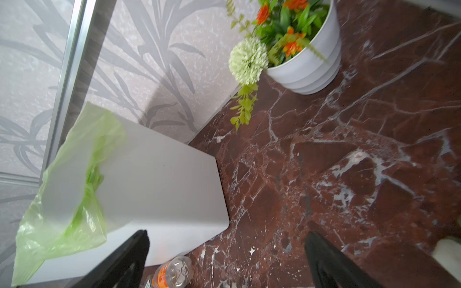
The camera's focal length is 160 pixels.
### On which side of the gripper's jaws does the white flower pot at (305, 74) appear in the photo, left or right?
Right.

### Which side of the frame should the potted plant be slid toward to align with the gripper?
Left.

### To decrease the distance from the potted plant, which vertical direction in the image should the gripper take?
Up.

